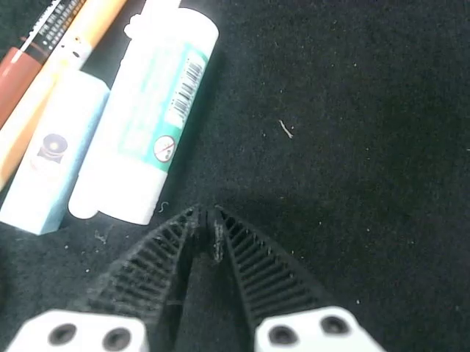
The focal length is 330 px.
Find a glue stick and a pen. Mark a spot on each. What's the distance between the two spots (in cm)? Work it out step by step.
Glue stick: at (131, 153), depth: about 12.3 cm
Pen: at (22, 64), depth: about 13.3 cm
Offset across the image: about 5.9 cm
Depth offset = 13.3 - 12.3 = 1.0 cm
Distance = sqrt(offset across the image^2 + depth offset^2) = sqrt(5.9^2 + 1.0^2) = 6.0 cm
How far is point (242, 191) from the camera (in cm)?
14.5
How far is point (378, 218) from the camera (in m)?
0.15
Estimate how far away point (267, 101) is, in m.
0.15
